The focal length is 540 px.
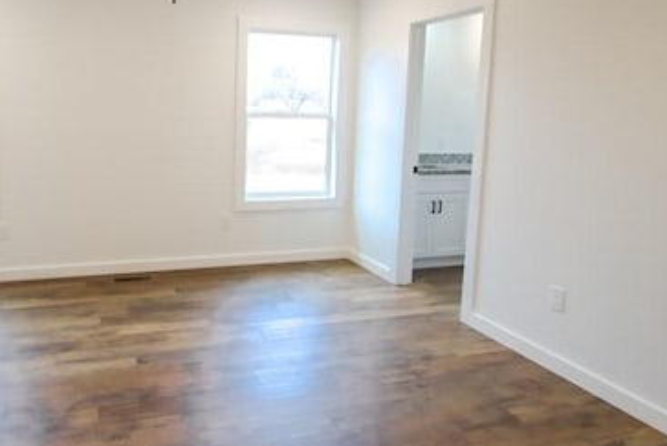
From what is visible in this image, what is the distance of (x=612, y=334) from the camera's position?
2.96 metres

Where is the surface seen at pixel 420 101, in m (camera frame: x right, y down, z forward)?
(0.68, -0.98, 4.41)

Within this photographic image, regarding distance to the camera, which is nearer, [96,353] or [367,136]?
[96,353]

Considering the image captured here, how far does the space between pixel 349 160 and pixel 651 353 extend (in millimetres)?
2942

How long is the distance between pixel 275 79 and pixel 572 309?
2.95m

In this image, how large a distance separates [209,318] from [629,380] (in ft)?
7.75

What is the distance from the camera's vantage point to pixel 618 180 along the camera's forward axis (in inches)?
112

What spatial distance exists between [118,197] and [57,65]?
3.75 ft

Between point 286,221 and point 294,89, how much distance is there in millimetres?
1212

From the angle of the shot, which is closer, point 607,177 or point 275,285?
point 607,177

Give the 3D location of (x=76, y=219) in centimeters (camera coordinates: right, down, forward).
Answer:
(-210, -3, 417)

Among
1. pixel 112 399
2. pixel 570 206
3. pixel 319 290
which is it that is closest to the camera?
pixel 112 399

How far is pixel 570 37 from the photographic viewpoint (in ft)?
9.77

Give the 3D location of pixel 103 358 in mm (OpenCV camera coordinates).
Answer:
(-1294, 754, 2959)

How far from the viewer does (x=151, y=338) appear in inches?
128

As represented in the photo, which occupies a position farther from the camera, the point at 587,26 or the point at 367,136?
the point at 367,136

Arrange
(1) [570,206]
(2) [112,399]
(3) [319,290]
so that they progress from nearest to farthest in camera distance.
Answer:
(2) [112,399] < (1) [570,206] < (3) [319,290]

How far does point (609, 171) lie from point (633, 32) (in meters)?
0.67

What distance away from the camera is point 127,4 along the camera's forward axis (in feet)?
13.1

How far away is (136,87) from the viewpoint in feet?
13.6

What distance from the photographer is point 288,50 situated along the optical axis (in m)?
4.75

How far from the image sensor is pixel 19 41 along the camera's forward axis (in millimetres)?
3704

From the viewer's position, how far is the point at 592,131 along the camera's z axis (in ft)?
9.63
